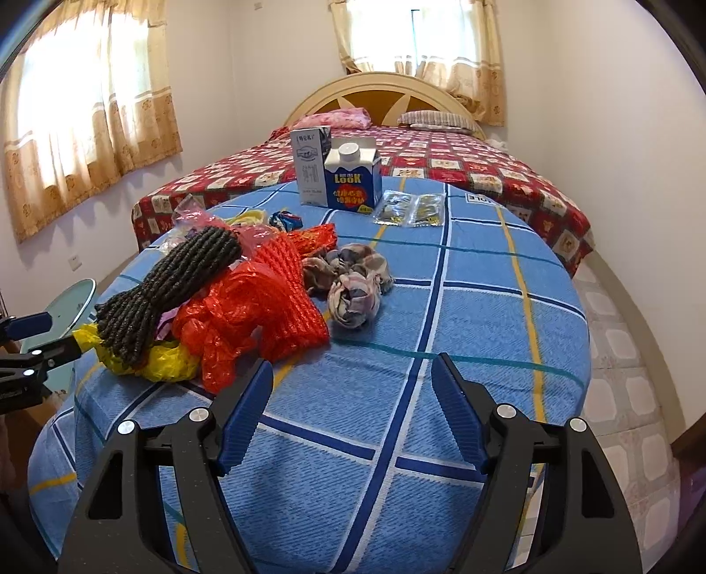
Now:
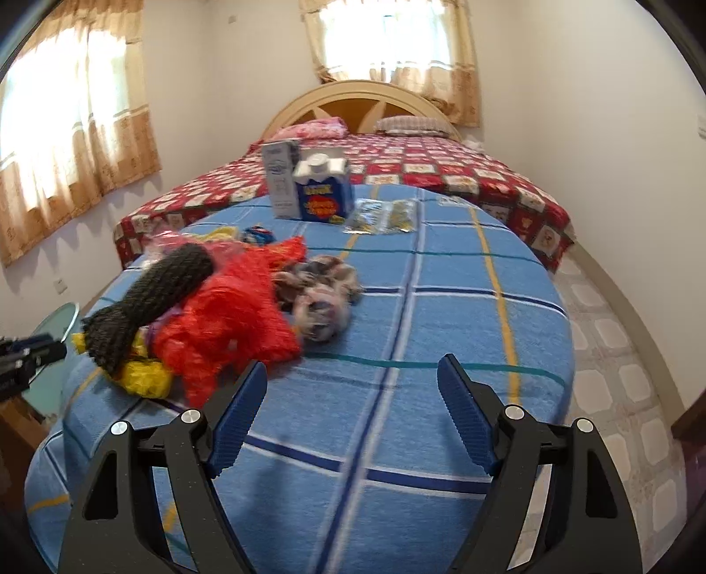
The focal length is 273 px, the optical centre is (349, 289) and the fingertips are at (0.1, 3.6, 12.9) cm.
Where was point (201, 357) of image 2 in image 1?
[223, 340]
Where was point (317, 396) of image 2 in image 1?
[348, 383]
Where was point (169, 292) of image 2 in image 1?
[195, 275]
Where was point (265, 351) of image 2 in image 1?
[293, 336]
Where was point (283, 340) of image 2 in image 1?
[311, 326]
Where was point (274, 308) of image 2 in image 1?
[303, 294]
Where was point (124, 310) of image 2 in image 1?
[145, 295]
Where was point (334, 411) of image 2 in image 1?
[365, 399]
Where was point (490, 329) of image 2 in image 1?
[517, 328]
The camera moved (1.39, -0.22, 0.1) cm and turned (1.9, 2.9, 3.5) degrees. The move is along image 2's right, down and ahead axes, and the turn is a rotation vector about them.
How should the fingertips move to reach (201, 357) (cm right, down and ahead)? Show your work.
Match in image 1: (223, 340)
Lens distortion: too large to triangulate
Depth by eye ≈ 14.6 cm
Right of the camera ≈ -9.0 cm
Down from the camera ≈ 4.1 cm
From the fingertips = (right, down, depth) - fingertips = (-9.0, 4.1, 14.6) - (0.1, 3.6, 12.9) = (-9.1, 0.5, 1.7) cm
If I closed now, would that point be between the fingertips? no
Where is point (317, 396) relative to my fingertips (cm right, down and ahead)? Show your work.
Match in image 1: (348, 383)
Lens distortion: too large to triangulate
Depth by eye ≈ 15.3 cm
Right of the camera ≈ -1.9 cm
Down from the camera ≈ 6.3 cm
From the fingertips = (right, down, depth) - fingertips = (-1.9, 6.3, 15.3) - (0.1, 3.6, 12.9) = (-2.0, 2.7, 2.4) cm
If I closed now, would that point be between the fingertips? no
